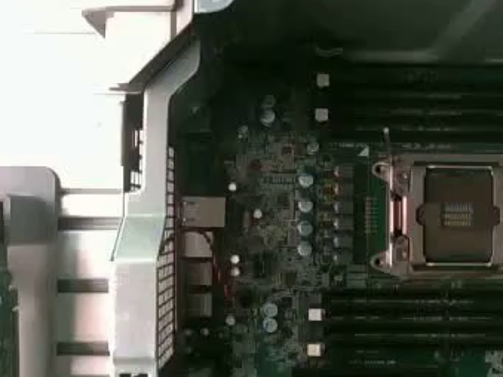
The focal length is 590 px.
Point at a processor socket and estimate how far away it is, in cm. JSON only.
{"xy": [454, 205], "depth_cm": 35.2}
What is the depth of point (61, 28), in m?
0.37
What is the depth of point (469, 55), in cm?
34.4
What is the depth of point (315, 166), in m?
0.35
